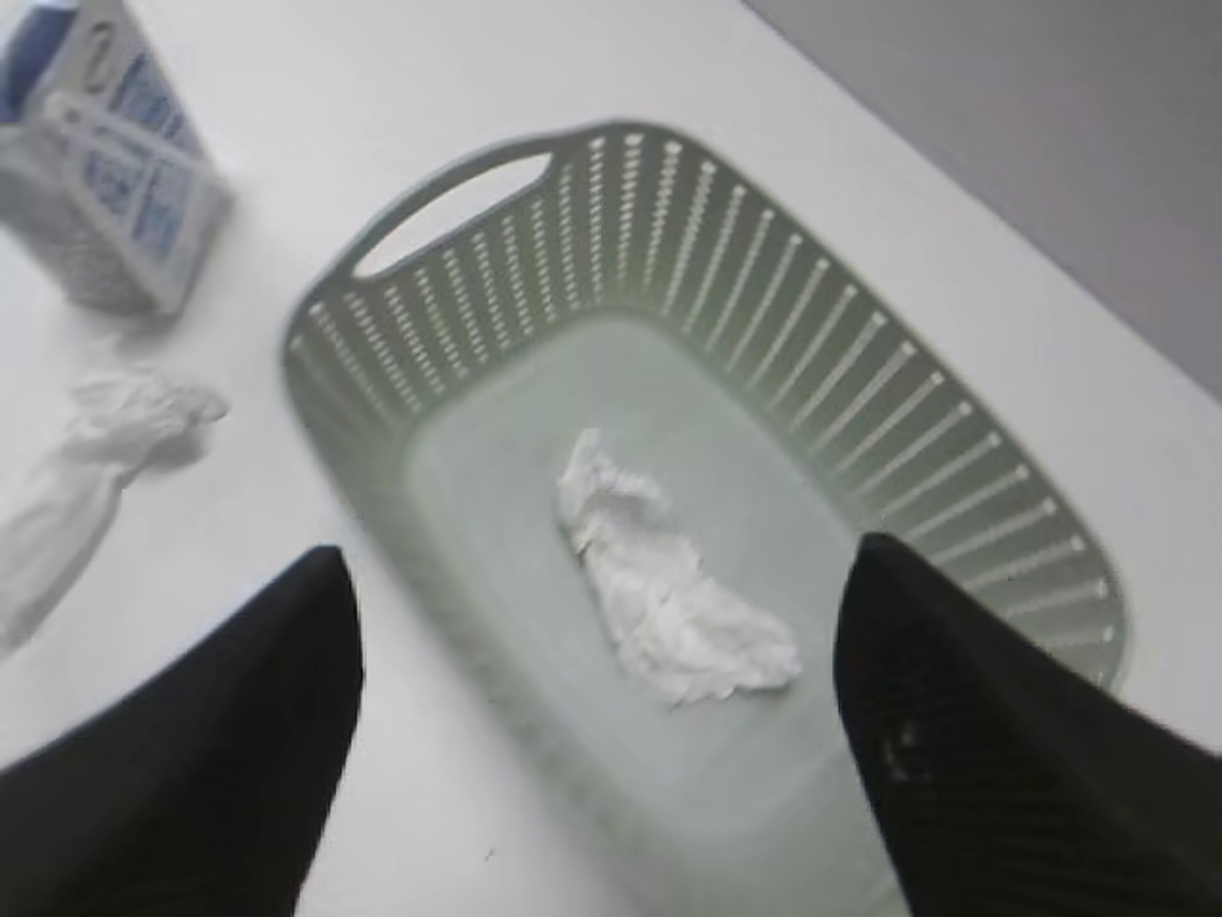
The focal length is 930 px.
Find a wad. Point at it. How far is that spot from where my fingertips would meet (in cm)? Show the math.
Where the fingertips would meet: at (606, 620), depth ≈ 12.1 cm
Wad: at (659, 583), depth ≈ 29.4 cm
Forward = object depth - fingertip depth = 29.4 - 12.1 = 17.3 cm
Right of the fingertips ≈ 1.5 cm
Down from the fingertips ≈ 2.5 cm
Total distance = √(forward² + right² + down²) = √(17.3² + 1.5² + 2.5²) = 17.5 cm
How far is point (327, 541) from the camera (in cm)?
30.5
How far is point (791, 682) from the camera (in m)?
0.296
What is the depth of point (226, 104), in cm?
36.3
